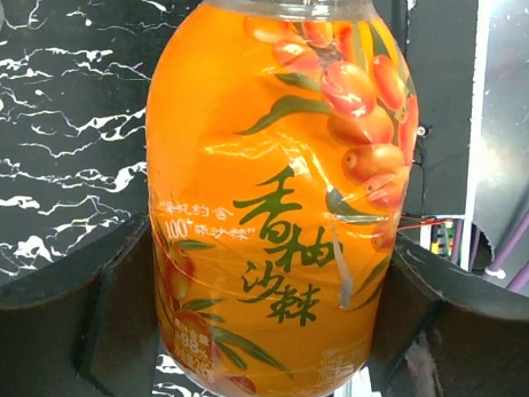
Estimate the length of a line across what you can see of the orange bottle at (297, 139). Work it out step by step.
Physical size ≈ 5.6 cm
Edges: (147, 139), (415, 139)
Size in pixels = 415 - 147 = 268 px
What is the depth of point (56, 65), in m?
0.44
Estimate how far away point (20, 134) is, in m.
0.46
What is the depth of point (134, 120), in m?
0.45
